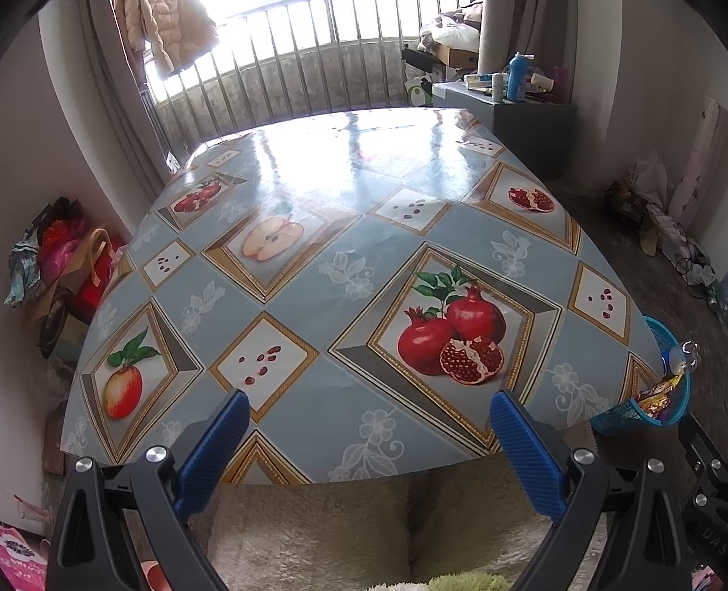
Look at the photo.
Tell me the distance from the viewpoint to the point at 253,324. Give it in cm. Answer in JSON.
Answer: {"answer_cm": 23.8}
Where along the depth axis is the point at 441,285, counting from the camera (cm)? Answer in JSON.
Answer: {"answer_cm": 23.8}
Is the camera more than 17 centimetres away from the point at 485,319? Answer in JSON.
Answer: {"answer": true}
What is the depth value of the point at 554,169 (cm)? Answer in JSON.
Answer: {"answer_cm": 108.1}
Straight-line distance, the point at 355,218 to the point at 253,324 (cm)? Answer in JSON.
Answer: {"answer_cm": 15.1}
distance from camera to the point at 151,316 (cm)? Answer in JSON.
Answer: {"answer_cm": 25.9}
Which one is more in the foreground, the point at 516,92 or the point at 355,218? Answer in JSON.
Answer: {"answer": "point at 355,218"}
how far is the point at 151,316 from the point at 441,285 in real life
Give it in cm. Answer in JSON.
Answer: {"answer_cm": 29.0}
